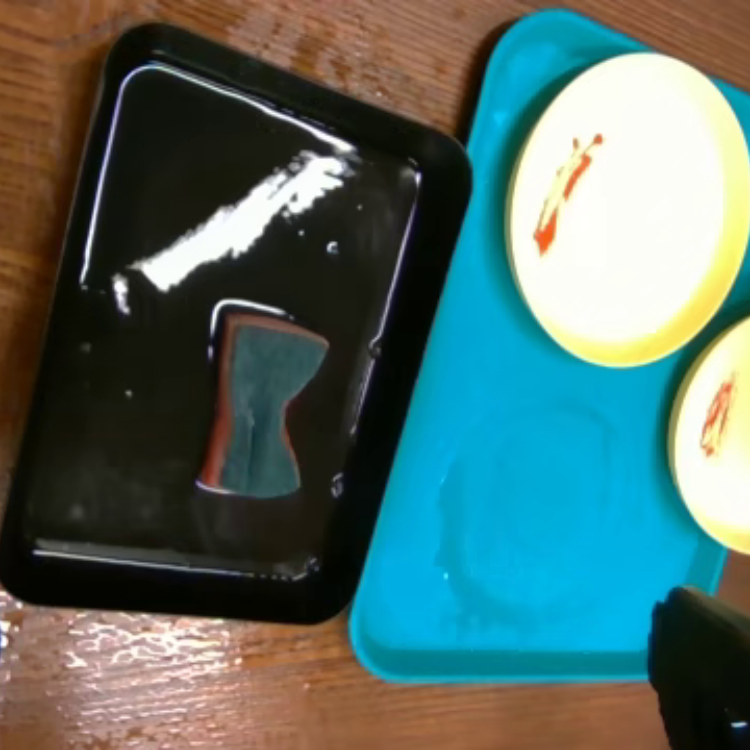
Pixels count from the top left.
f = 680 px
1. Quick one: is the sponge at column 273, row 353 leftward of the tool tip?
yes
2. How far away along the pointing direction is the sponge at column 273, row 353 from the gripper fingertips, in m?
0.267
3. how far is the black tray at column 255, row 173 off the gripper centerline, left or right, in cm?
3.6 to the left
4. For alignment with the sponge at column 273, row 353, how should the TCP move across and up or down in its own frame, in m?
0.028 to the left; 0.079 down
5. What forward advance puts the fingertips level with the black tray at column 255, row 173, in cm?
28.7
